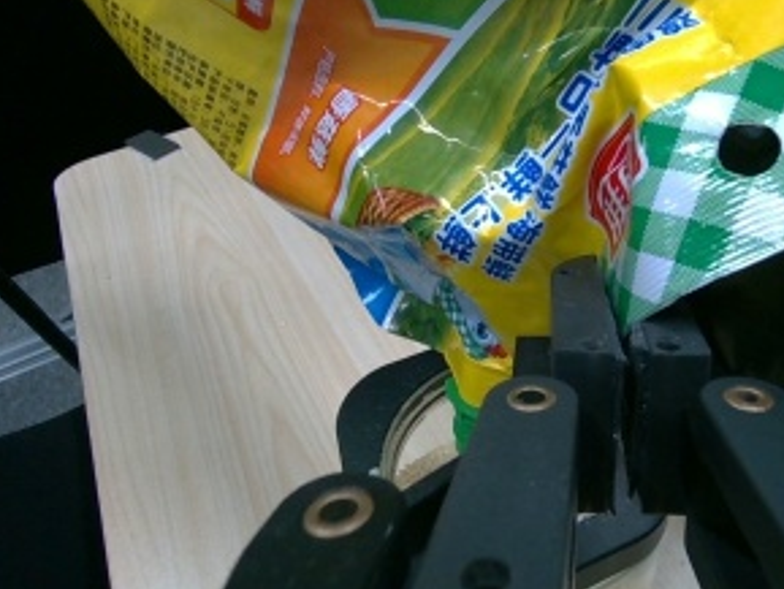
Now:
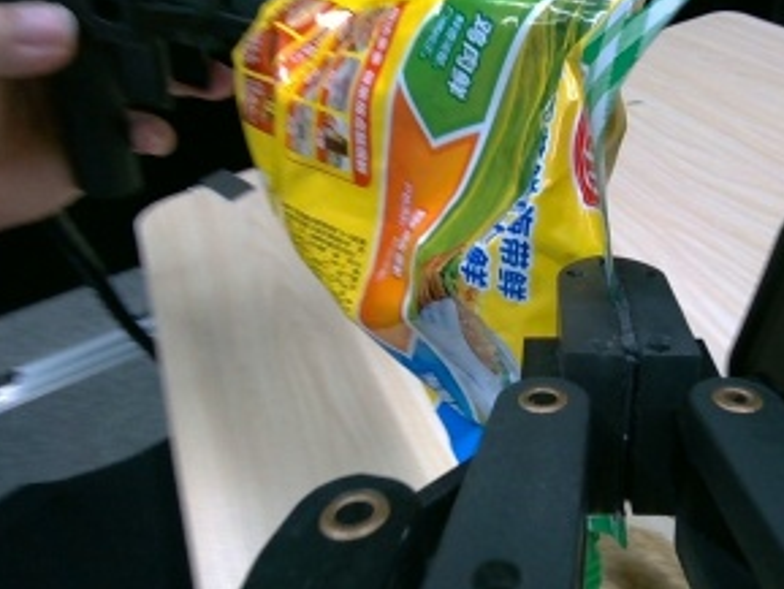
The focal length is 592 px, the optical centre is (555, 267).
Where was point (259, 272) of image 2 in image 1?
[182, 227]
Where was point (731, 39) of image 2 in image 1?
hidden
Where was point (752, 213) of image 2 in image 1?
hidden
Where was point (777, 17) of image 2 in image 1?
hidden
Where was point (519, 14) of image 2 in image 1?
out of view
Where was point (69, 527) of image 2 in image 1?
out of view
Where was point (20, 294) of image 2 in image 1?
out of view
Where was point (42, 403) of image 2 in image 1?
out of view
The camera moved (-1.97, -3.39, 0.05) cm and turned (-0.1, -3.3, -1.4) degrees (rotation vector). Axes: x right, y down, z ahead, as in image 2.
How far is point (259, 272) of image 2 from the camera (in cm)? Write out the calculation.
Match in image 1: (182, 227)
Lens distortion: small
Corrected for the turn = (182, 227) rotated by (0.1, 3.3, 1.4) degrees = (229, 219)
Shift in y = 219 − 272 = -53 px
Pixels from centre = 219 − 267 = -48 px
Depth = (focal length × move down − pixels from centre × move ahead) ÷ shift = (592 × (-3.39) − (-48) × 0.05) ÷ (-53) = (-2006.88 − (-2.4)) ÷ (-53) = -2004.48 ÷ (-53) = 37.8 cm
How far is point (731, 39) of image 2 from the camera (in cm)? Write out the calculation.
Match in image 1: hidden, so can't triangulate
Depth ≈ 58.2 cm
